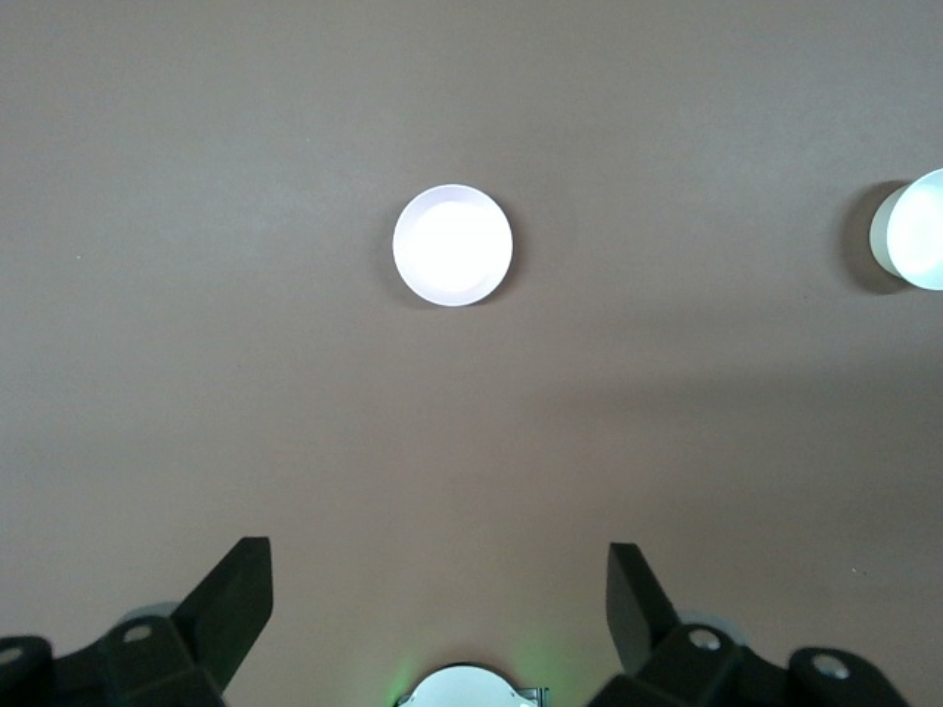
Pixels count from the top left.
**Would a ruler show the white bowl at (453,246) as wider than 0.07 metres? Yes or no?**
Yes

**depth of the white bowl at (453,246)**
0.603 metres or so.

